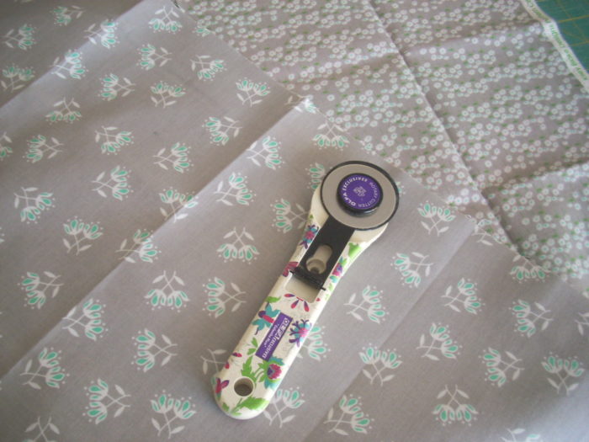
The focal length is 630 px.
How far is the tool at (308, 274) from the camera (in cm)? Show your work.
Edges: (378, 167), (218, 406)
Actual size across the line of sight: about 16.4 cm
Apparent size = sqrt((378 - 218)^2 + (406 - 167)^2) = 288 px
Distance = focal length * actual size / apparent size = 630 * 16.4 / 288 = 35.9 cm
